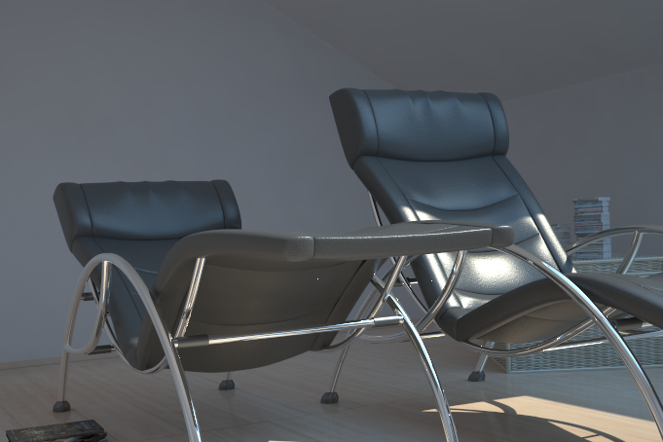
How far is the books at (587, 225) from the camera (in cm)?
417.9
